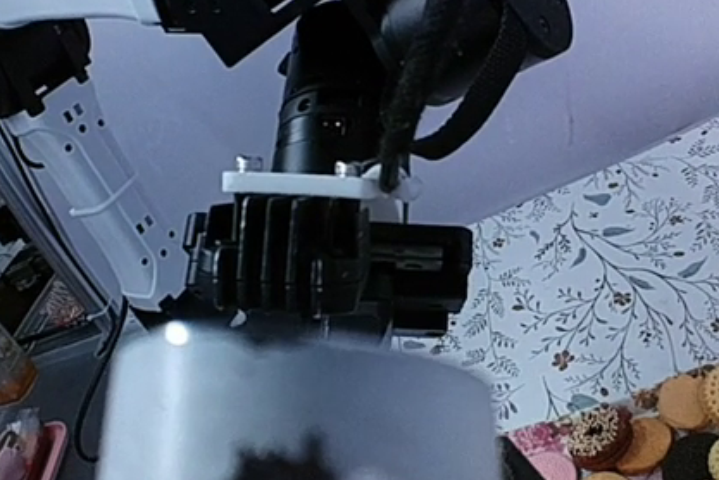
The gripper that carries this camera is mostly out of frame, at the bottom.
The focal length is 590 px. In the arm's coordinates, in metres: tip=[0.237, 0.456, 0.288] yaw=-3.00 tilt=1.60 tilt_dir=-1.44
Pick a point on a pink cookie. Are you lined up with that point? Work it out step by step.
Pink cookie: pixel (561, 463)
Spot straight below the gripper: below the picture
Gap right in the picture ≈ 0.035 m
Gap up in the picture ≈ 0.163 m
Picture right, in the arm's axes = (cos(yaw), sin(yaw)) = (cos(-3.00), sin(-3.00)) = (-0.990, -0.141)
Picture up, in the arm's axes = (-sin(yaw), cos(yaw)) = (0.141, -0.990)
Move = gap right × picture right + gap up × picture up = 0.035 × (-0.990, -0.141) + 0.163 × (0.141, -0.990) = (-0.012, -0.166) m
Target = tip + move = (0.237, 0.456) + (-0.012, -0.166) = (0.225, 0.290) m
Length of the move = √((-0.012)² + (-0.166)²) = 0.166 m
Lined up (within 0.02 m)? 0.166 ≥ 0.02, so no
